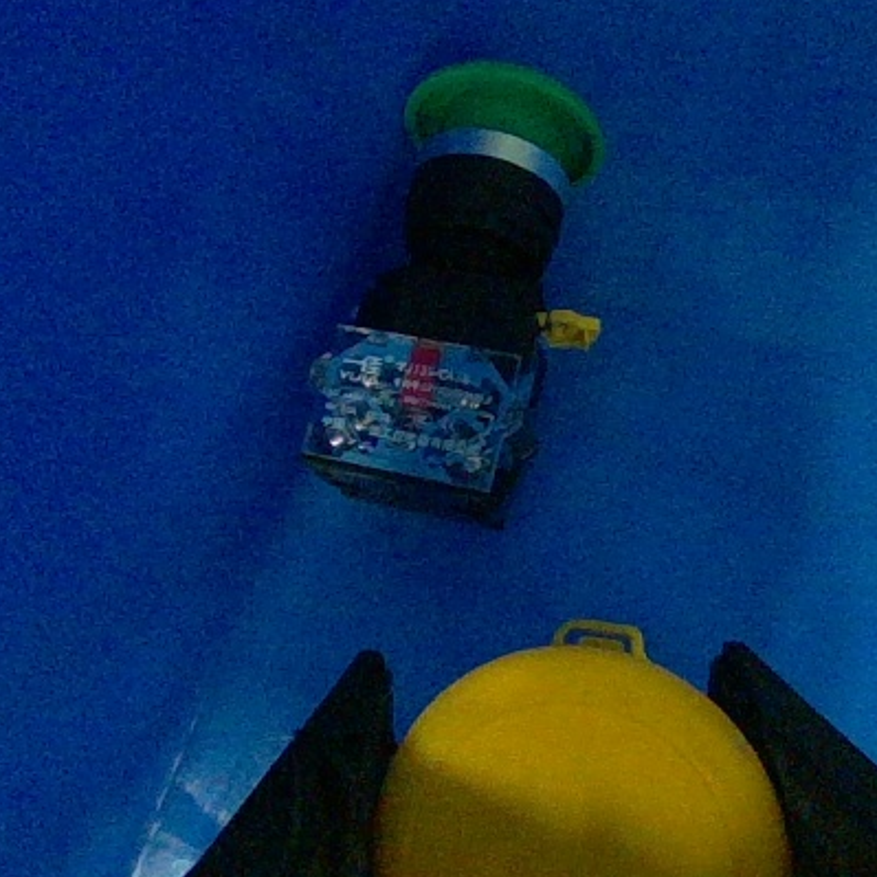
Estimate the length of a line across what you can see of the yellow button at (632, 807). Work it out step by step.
Real size ≈ 3.6 cm
Opposite edges: (376, 807), (781, 807)
Size in pixels = 781 − 376 = 405 px
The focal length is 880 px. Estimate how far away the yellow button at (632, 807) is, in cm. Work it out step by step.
Depth = focal length × real size ÷ size in pixels = 880 × 3.6 ÷ 405 = 7.8 cm
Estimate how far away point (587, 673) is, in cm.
8.1
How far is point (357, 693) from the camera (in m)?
0.085
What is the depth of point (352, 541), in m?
0.173
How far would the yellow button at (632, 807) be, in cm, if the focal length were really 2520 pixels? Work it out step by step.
Depth = focal length × real size ÷ size in pixels = 2520 × 3.6 ÷ 405 = 22.4 cm
